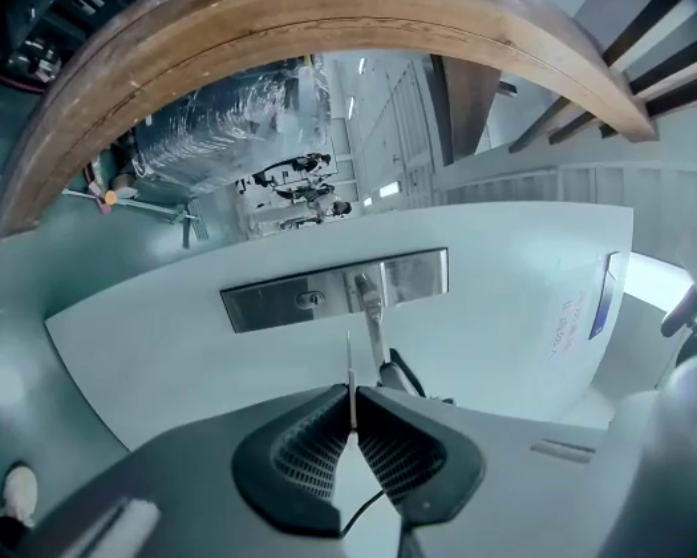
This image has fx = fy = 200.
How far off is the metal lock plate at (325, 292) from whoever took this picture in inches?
about 10.3 inches
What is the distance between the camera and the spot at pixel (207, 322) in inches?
about 10.3 inches
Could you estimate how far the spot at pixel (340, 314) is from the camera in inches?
about 10.7 inches
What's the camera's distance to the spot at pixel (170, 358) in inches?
about 10.6 inches
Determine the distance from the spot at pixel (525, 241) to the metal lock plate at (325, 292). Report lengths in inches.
about 13.7 inches
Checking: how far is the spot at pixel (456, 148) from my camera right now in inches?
about 64.3 inches
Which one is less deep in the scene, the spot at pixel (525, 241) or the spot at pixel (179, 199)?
the spot at pixel (525, 241)
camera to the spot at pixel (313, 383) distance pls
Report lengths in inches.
about 11.9 inches
